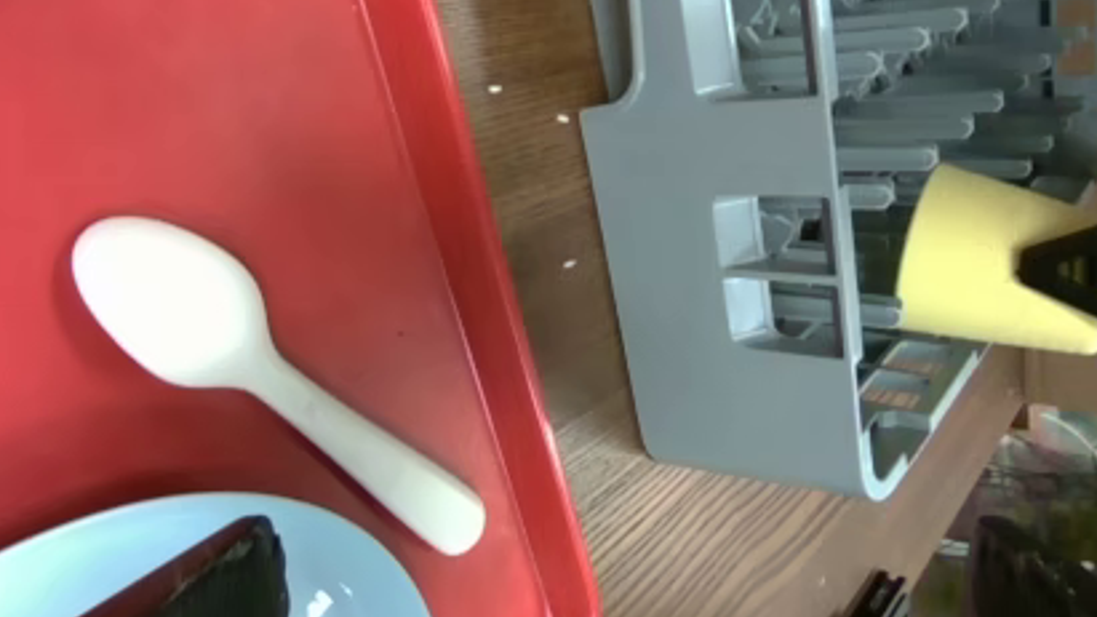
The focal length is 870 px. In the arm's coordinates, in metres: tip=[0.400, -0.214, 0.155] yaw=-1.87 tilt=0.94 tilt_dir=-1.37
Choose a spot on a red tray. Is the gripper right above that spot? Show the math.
Red tray: pixel (110, 25)
Where the gripper would land: (78, 365)
Gap right in the image: about 0.008 m
Gap up in the image: about 0.079 m
Image right, in the arm's axes = (cos(yaw), sin(yaw)) = (cos(-1.87), sin(-1.87)) = (-0.295, -0.956)
Image up, in the arm's axes = (-sin(yaw), cos(yaw)) = (0.956, -0.295)
Move = gap right * image right + gap up * image up = 0.008 * (-0.295, -0.956) + 0.079 * (0.956, -0.295) = (0.073, -0.031) m
Target = tip + move = (0.400, -0.214) + (0.073, -0.031) = (0.473, -0.245) m
Distance to move = sqrt(0.073^2 + (-0.031)^2) = 0.079 m
Lined up (within 0.02 m)? 0.079 >= 0.02, so no
